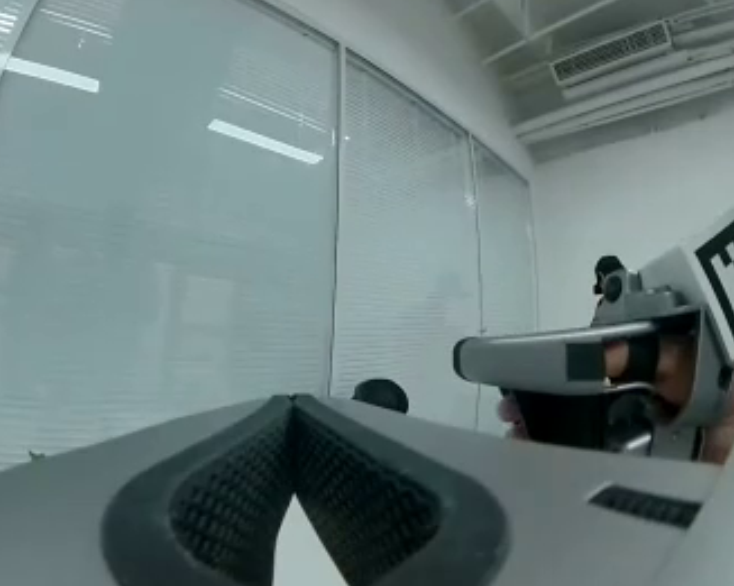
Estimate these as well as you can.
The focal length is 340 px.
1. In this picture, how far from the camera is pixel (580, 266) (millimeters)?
I'd estimate 2558 millimeters.
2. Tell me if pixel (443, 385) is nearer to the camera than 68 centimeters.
nope
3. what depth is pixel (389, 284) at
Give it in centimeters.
132.0 centimeters or so.
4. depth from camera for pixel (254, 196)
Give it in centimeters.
Roughly 90.9 centimeters from the viewpoint.
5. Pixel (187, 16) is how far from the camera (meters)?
Its depth is about 0.721 meters.
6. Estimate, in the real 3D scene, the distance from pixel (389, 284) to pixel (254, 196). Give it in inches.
About 24.7 inches apart.
